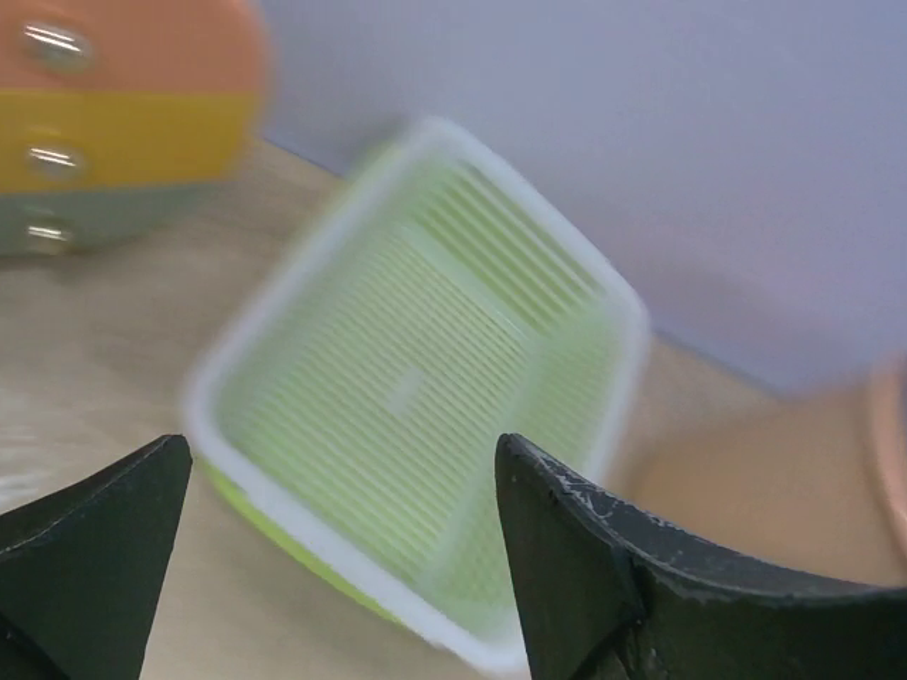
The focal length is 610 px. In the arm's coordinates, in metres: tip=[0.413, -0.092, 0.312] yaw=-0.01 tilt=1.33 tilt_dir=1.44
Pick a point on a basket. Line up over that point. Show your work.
Basket: at (420, 384)
Spot straight below the gripper: (150, 564)
Gap right in the picture ≈ 0.192 m
Gap up in the picture ≈ 0.154 m
Picture right, in the arm's axes = (cos(yaw), sin(yaw)) = (cos(-0.01), sin(-0.01)) = (1.000, -0.010)
Picture up, in the arm's axes = (-sin(yaw), cos(yaw)) = (0.010, 1.000)
Move = gap right * picture right + gap up * picture up = 0.192 * (1.000, -0.010) + 0.154 * (0.010, 1.000) = (0.194, 0.152) m
Target = tip + move = (0.413, -0.092) + (0.194, 0.152) = (0.607, 0.060) m
Distance to move = sqrt(0.194^2 + 0.152^2) = 0.246 m
Already lined up (within 0.02 m)? 0.246 >= 0.02, so no
